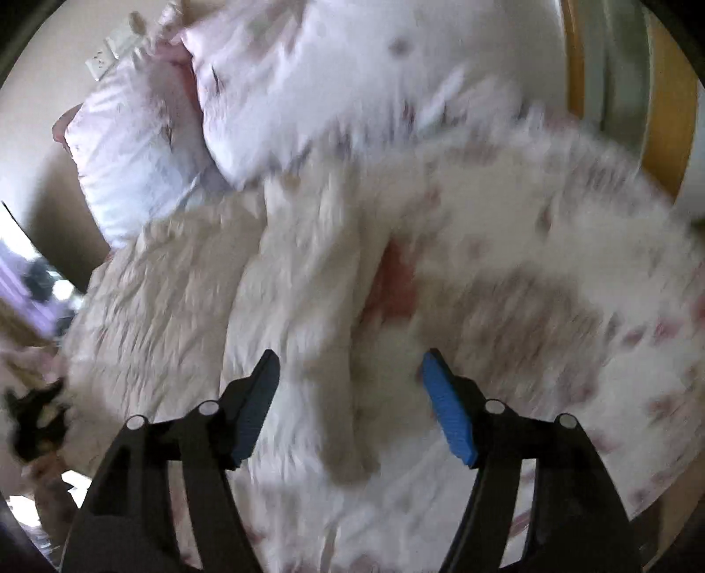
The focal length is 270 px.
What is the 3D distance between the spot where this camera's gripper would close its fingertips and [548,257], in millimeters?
194

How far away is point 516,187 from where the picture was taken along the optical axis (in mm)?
254

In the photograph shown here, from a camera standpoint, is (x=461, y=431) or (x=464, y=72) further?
(x=464, y=72)

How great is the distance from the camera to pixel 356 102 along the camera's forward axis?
31.6 centimetres

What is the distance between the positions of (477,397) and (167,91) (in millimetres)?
533

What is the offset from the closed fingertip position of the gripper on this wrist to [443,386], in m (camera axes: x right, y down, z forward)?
(0.032, -0.002, -0.041)

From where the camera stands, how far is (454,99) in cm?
30.9

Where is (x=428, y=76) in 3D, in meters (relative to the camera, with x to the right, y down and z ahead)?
(0.109, -0.293, 0.281)

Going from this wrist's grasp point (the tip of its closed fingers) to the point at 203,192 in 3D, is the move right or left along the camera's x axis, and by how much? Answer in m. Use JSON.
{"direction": "left", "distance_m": 0.257}

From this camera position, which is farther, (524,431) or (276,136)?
(276,136)

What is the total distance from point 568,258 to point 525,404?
0.444 feet

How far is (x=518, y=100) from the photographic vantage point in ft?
1.062

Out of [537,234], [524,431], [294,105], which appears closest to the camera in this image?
[524,431]

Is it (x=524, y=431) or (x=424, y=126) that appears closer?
(x=524, y=431)

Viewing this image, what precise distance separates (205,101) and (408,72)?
297mm

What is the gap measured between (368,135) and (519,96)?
11.66 inches

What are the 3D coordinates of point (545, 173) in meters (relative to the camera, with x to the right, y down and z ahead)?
(0.244, -0.143, 0.255)

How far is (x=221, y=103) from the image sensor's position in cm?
29.8

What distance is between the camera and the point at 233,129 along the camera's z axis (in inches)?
13.52

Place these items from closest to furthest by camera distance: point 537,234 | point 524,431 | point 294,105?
point 524,431 < point 537,234 < point 294,105

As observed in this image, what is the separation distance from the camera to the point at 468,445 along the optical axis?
0.201 ft

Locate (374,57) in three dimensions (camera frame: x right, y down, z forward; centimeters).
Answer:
(3.3, -30.5, 26.4)

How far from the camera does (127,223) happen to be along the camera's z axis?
0.437 meters

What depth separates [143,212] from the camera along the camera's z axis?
0.421 m

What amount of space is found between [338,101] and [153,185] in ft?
1.166

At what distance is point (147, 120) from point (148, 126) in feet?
0.038

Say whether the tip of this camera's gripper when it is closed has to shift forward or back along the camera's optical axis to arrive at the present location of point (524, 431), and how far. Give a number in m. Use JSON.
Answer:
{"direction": "back", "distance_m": 0.070}
